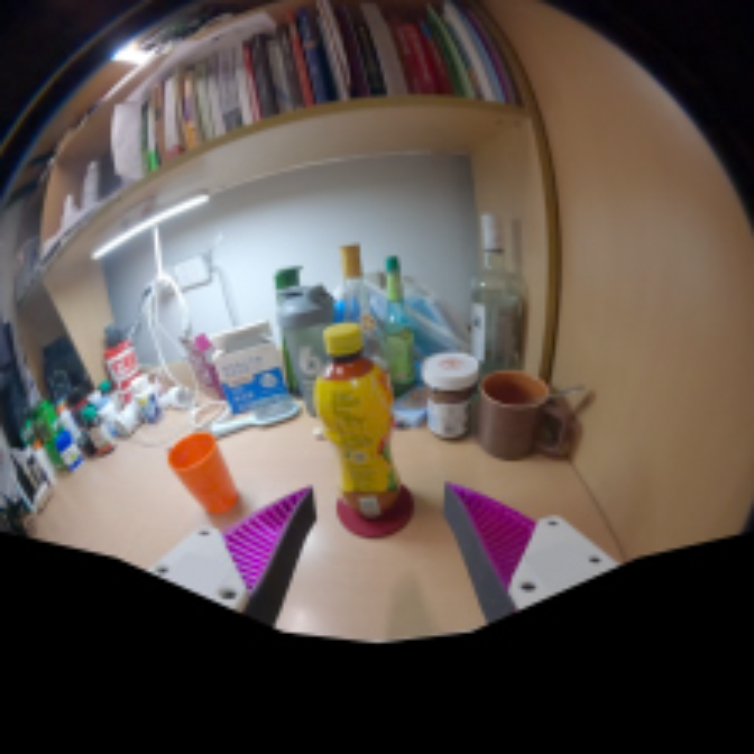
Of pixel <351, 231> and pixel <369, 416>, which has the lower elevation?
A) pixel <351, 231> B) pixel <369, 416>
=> B
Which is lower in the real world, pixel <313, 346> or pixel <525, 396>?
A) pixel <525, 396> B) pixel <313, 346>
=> A
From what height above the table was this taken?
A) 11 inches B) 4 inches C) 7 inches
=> A
